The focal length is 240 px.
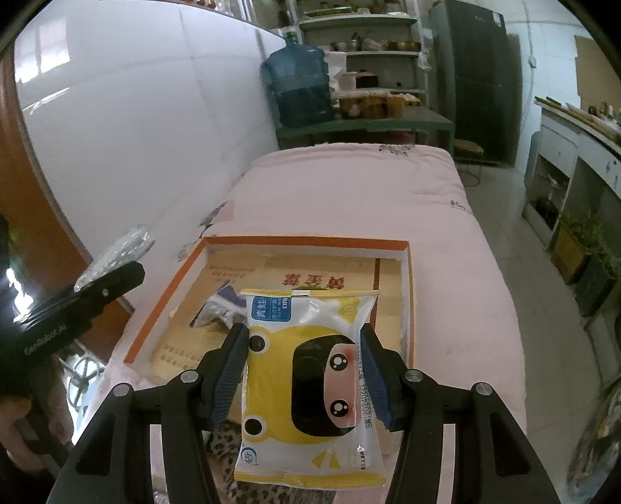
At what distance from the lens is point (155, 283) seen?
1.164 feet

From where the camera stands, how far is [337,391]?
10.1 cm

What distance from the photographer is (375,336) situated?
0.340 ft

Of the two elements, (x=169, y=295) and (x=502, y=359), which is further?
(x=169, y=295)

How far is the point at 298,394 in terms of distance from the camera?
0.100 meters

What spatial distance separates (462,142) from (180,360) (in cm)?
196.7

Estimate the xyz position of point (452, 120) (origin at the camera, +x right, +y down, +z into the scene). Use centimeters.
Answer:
(116.3, -108.9, 155.0)

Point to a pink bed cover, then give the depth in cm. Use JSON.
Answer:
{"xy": [348, 192], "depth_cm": 45.5}

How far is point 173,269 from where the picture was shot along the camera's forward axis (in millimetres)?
369

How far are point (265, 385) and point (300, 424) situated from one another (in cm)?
2.6

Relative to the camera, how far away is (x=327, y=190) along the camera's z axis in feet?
1.549

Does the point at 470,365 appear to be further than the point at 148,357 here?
No

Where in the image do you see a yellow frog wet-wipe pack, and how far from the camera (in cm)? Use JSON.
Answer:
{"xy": [308, 386], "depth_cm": 10.2}

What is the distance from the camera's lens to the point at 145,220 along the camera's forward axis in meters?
0.354

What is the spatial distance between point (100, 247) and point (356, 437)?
0.382 m

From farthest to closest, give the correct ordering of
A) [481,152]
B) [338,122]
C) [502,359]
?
1. [481,152]
2. [338,122]
3. [502,359]

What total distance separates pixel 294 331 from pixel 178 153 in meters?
0.480

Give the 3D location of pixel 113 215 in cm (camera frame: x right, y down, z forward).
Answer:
(-30.1, -6.2, 28.3)

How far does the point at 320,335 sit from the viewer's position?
0.117 metres

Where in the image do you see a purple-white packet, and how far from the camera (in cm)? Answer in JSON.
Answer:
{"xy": [221, 309], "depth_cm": 23.4}
